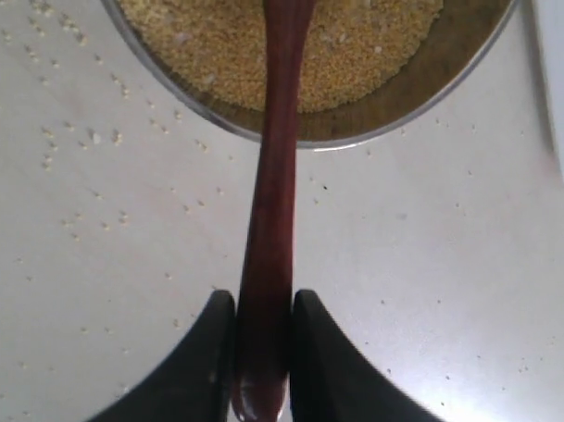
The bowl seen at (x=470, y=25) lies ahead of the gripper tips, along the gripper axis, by six centimetres.
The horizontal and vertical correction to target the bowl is seven centimetres to the right and seven centimetres up.
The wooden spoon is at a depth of ten centimetres.
